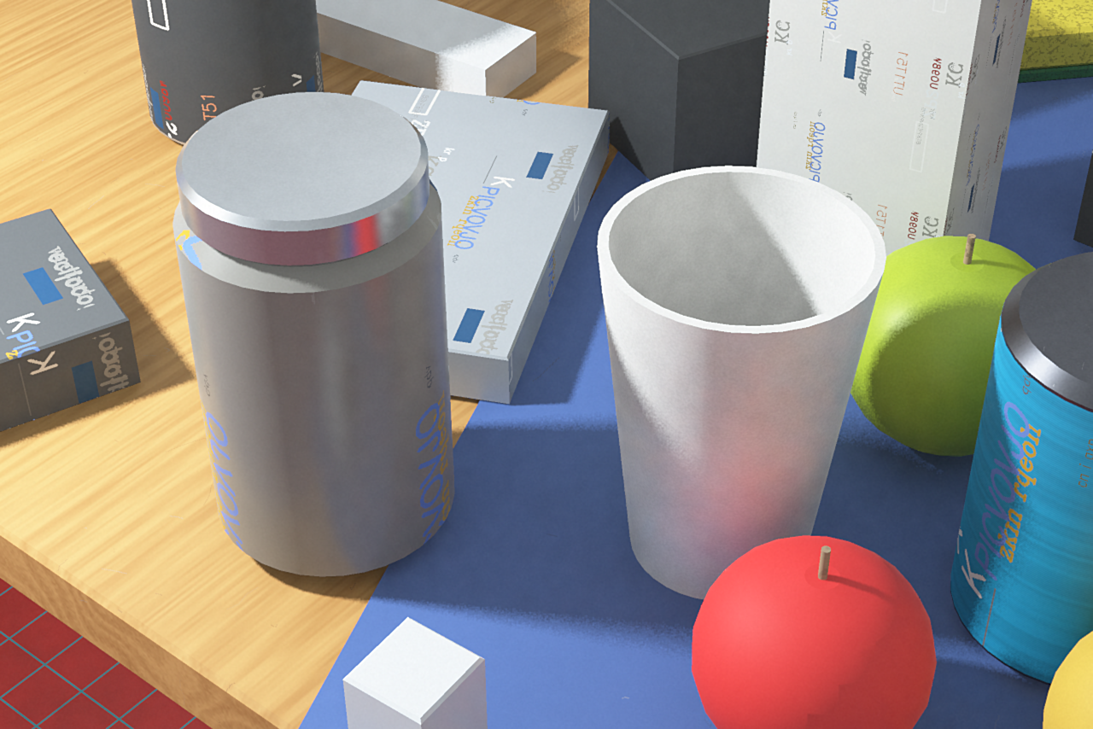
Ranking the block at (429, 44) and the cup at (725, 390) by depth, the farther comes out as the block.
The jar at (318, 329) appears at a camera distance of 50.2 cm.
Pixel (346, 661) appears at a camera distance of 54.4 cm.
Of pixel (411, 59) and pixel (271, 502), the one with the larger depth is pixel (411, 59).
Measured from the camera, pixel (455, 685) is 48.2 cm away.
